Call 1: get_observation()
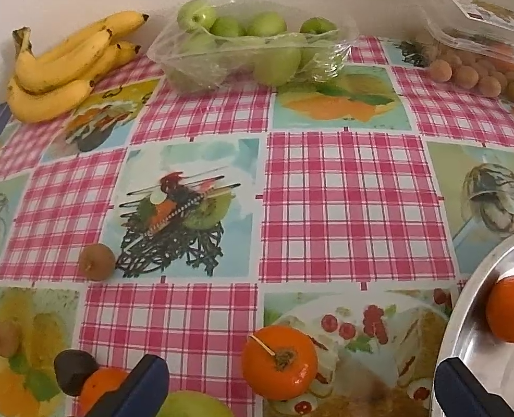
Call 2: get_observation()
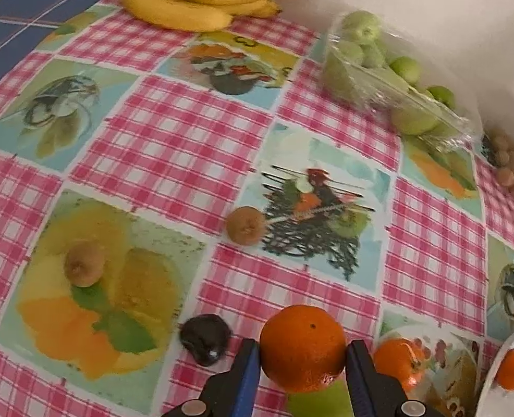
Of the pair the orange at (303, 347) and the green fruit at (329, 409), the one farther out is the green fruit.
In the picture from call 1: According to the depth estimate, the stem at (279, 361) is 5.0 inches from the camera.
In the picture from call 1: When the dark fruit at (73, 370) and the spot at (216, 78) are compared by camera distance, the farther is the spot at (216, 78).
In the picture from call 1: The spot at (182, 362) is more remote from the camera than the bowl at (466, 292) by 1.2 inches.
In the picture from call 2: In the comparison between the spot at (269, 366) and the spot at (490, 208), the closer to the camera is the spot at (269, 366).
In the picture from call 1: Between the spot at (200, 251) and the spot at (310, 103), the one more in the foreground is the spot at (200, 251).
